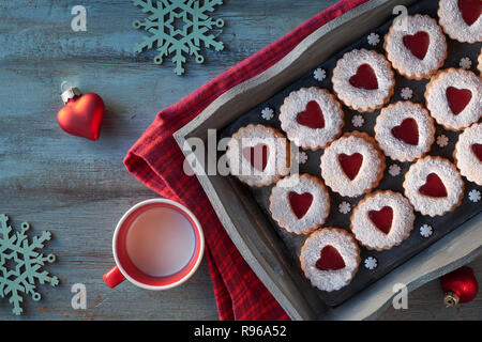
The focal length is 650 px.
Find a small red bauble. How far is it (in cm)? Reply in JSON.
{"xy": [81, 113], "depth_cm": 61.6}
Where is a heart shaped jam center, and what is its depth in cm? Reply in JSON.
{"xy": [312, 115], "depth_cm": 60.8}
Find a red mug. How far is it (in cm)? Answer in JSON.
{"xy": [131, 259], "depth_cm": 60.1}
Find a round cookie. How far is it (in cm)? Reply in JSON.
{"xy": [416, 46], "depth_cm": 60.3}
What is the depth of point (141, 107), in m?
0.636
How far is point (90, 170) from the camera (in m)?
0.639
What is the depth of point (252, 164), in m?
0.606
